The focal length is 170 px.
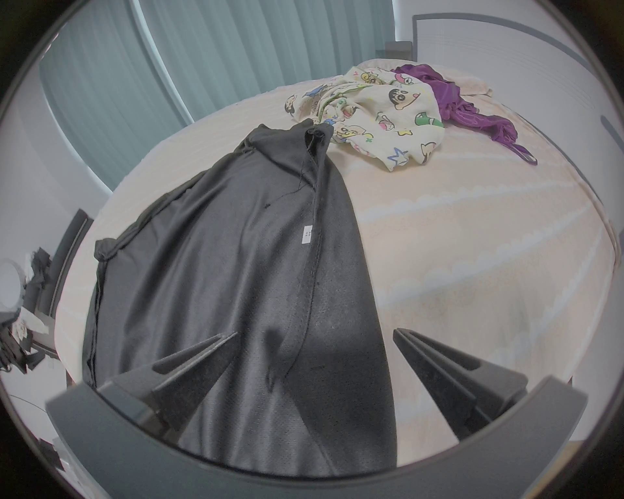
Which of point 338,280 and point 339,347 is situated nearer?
point 339,347

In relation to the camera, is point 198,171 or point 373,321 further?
point 198,171

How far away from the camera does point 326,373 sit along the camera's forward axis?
3.55 inches

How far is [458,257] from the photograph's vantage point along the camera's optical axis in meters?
0.116

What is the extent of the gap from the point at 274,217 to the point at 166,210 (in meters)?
0.237

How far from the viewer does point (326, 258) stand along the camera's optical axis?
135mm

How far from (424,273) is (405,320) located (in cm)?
4.1

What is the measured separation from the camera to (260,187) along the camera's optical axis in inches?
7.98

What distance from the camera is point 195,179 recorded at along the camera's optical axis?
0.831 feet

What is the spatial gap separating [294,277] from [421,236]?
115mm

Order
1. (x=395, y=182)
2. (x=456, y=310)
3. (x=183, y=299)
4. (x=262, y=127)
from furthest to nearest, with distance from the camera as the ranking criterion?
(x=262, y=127), (x=395, y=182), (x=183, y=299), (x=456, y=310)

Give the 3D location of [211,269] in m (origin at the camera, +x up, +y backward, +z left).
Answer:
(-0.019, -0.150, 0.098)

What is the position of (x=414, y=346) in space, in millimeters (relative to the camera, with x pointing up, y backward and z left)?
(-47, -68, -51)

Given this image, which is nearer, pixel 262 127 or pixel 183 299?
pixel 183 299

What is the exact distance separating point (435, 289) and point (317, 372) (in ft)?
0.339

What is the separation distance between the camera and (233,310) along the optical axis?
12.4 cm

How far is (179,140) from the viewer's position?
0.585 m

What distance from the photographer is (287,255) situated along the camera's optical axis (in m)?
0.141

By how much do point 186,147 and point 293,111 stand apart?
44.4cm

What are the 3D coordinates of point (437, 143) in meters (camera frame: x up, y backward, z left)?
(0.145, -0.173, -0.173)

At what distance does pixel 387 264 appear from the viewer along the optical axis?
0.127 m

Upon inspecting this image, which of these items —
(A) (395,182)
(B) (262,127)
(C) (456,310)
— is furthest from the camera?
(B) (262,127)

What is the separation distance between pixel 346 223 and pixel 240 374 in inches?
5.74
